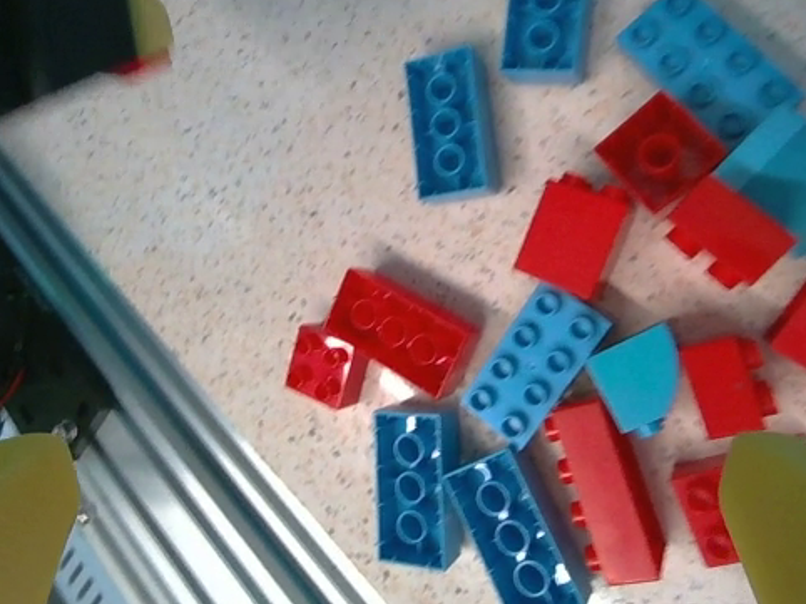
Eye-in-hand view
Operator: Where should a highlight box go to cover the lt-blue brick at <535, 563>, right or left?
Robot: Right
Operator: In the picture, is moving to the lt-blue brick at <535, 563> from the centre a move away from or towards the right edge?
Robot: Towards
